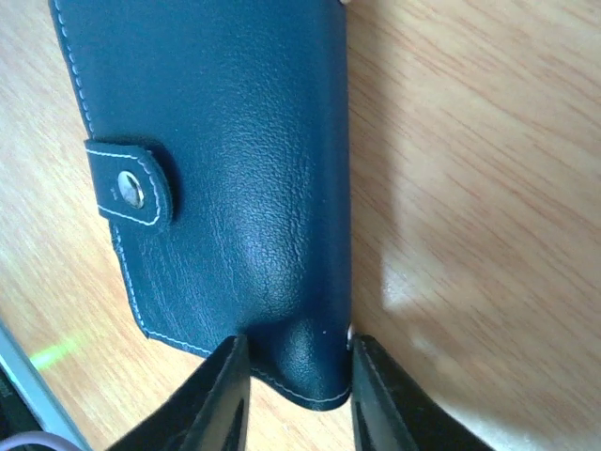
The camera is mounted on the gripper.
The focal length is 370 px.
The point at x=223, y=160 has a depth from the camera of 0.079 m.
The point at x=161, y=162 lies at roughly 0.087 m from the camera.
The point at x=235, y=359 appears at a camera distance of 0.076 m.
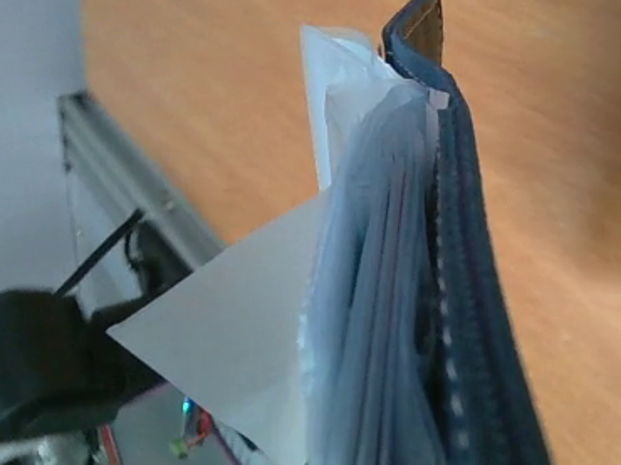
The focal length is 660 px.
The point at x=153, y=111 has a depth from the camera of 0.482 m.
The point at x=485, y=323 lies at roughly 0.064 m from the camera.
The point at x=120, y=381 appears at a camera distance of 0.432 m.
